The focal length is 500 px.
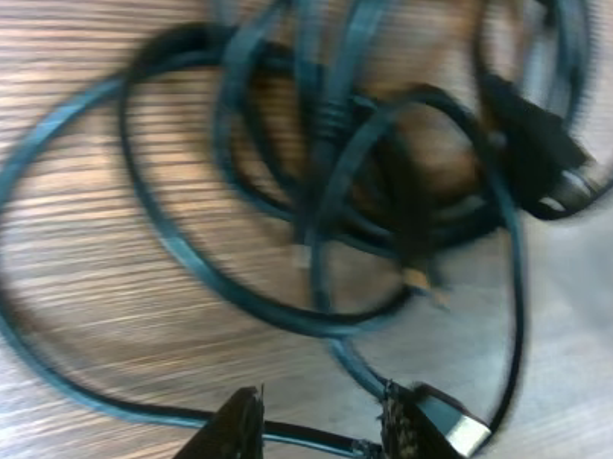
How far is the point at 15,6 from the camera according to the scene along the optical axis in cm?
12.6

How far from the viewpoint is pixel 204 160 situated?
5.98 inches

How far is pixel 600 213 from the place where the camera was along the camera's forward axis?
227 millimetres

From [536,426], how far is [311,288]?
0.16 metres

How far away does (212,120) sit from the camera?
0.15m

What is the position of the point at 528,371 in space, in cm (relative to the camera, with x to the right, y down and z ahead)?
(10.9, 7.0, 23.5)

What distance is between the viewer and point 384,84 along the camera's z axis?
169mm

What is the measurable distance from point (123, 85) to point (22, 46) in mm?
25

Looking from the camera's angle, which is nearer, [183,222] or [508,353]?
[183,222]

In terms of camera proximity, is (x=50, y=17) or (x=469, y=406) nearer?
(x=50, y=17)

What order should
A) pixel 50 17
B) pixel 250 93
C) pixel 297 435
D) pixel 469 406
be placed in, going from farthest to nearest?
pixel 469 406, pixel 297 435, pixel 250 93, pixel 50 17

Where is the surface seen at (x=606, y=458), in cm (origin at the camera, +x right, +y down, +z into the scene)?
(18.0, 13.8, 28.3)

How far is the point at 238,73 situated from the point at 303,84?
2.1 centimetres

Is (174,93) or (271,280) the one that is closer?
(174,93)

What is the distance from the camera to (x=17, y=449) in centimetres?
15.1

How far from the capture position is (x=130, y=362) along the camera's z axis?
0.518 ft

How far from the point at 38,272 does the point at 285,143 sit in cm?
8.1

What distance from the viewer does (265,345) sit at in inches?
6.89

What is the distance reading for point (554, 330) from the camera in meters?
0.23

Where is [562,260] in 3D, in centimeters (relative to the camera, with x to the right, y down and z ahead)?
(12.0, 1.5, 22.5)

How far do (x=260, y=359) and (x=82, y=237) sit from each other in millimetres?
72

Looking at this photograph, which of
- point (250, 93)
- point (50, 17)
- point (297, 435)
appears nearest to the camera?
point (50, 17)

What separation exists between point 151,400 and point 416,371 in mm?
106
